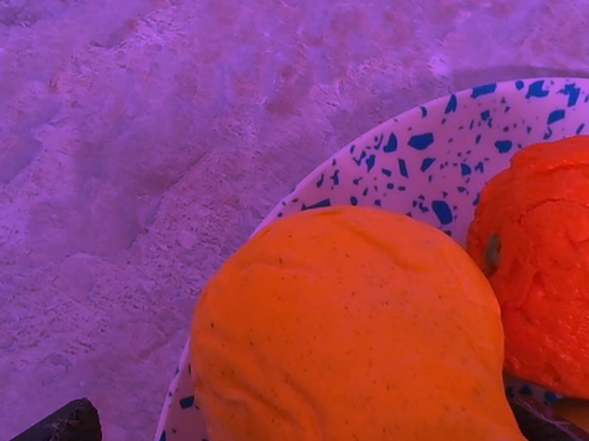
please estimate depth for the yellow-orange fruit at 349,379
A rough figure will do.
I'd say 7 cm.
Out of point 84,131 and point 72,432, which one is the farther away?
Point 84,131, it's more distant.
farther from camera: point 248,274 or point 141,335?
Looks like point 141,335.
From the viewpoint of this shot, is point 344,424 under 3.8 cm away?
No.
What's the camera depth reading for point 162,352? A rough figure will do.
I'd estimate 14 cm.
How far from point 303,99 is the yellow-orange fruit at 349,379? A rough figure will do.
It comes to 10 cm.
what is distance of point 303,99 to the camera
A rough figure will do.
It's about 16 cm away.
